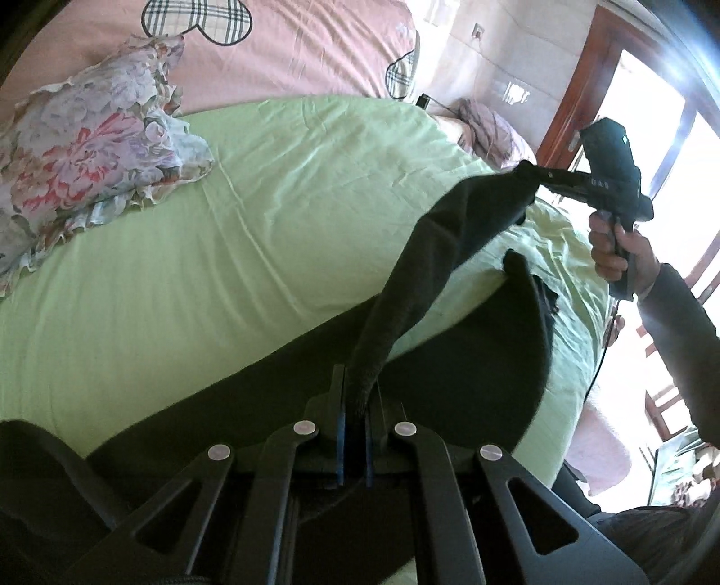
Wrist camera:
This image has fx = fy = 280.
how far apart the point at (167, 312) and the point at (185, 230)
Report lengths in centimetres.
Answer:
10.6 cm
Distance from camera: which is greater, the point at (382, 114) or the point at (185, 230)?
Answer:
the point at (382, 114)
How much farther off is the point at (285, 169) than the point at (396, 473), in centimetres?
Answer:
28.5 cm
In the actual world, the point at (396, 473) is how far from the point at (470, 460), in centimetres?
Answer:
2.2 cm
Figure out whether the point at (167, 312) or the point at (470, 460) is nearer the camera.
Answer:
the point at (470, 460)
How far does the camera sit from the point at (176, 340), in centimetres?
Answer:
19.6 cm
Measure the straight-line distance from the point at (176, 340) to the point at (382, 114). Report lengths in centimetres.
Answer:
61.8 cm
